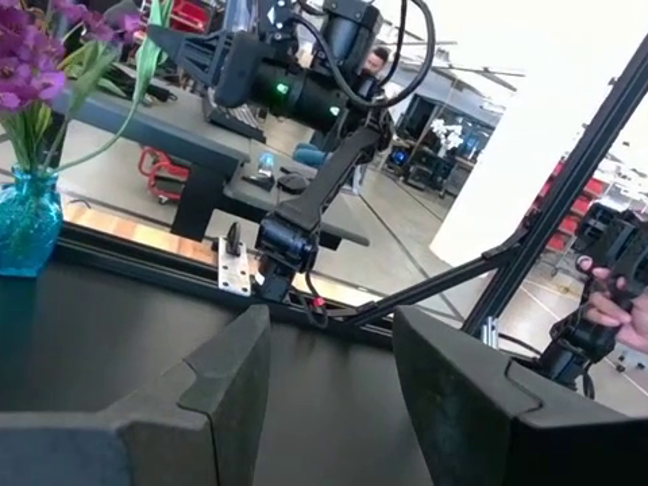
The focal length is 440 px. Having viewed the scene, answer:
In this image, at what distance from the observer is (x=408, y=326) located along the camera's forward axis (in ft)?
0.313

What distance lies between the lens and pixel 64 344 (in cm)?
42.6

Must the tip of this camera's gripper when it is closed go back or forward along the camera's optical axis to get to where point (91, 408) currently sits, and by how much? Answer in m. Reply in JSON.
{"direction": "forward", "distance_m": 0.265}

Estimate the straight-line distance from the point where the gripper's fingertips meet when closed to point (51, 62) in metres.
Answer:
0.364

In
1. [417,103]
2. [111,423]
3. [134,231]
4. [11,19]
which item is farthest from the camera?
[417,103]

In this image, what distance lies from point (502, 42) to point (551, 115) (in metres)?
1.139

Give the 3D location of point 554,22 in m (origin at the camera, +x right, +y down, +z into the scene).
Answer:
(2.074, -1.998, 4.095)

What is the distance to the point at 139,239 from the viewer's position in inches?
26.26

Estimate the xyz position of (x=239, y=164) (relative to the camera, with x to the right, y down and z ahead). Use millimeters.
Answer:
(-178, -165, 908)

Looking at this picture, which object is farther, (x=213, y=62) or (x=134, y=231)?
(x=134, y=231)

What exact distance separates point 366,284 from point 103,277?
282.3 cm

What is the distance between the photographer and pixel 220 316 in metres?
0.595

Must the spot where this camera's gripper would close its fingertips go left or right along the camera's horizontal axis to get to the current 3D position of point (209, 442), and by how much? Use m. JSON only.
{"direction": "left", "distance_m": 0.017}

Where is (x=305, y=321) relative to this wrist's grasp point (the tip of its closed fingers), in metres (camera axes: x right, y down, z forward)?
(-0.032, 0.102, 0.563)

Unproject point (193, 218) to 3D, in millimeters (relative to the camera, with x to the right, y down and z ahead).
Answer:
(-288, -55, 947)

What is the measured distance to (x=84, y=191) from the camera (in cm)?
268.8

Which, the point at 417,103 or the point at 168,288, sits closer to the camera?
the point at 168,288

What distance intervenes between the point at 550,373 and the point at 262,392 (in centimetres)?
93.3

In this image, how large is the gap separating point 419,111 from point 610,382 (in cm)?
338.7

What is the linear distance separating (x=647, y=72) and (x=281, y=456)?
68.0 centimetres

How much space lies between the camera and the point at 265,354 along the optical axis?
0.091 meters

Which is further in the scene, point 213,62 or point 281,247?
point 281,247

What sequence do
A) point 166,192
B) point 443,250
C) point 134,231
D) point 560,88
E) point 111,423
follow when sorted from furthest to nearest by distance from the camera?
point 443,250
point 560,88
point 166,192
point 134,231
point 111,423

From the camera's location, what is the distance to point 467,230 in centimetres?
441.0

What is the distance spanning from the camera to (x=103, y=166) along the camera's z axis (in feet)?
10.384

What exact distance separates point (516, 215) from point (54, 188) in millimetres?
4176

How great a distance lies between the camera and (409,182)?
5.545 meters
